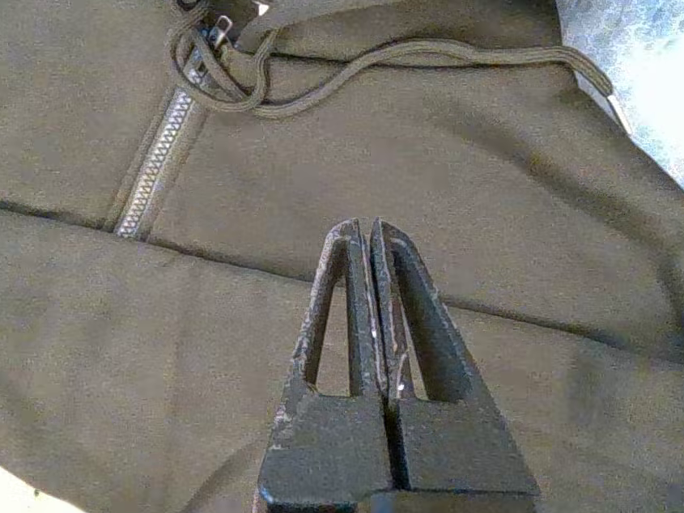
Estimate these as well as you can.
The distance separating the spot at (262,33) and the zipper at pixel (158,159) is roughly 7.7cm.
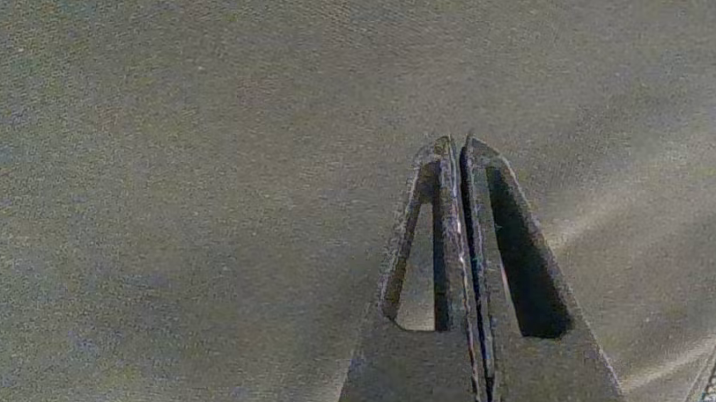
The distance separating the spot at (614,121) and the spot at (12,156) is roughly 16.1cm.
